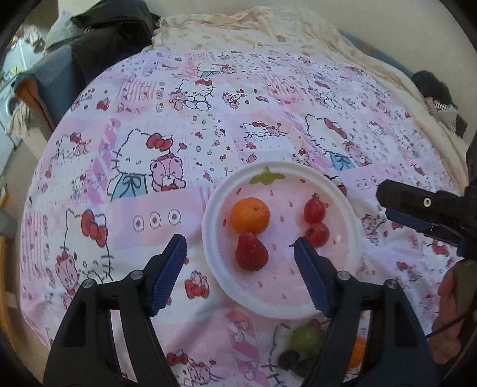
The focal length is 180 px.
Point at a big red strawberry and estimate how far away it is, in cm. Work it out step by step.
Position in the image: (250, 253)
Edges: (237, 262), (261, 242)
Apparent size = √((261 - 237)² + (262 - 242)²) = 31 px
Actual size ≈ 3.2 cm
Depth = focal length · actual size / apparent size = 180 · 3.2 / 31 = 18.6 cm
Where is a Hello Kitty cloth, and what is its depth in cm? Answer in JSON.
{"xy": [128, 172], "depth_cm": 20.8}
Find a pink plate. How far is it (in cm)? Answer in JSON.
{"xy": [274, 292], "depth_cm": 17.7}
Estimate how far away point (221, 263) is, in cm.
17.4
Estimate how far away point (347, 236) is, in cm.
21.1
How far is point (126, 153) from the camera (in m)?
0.232
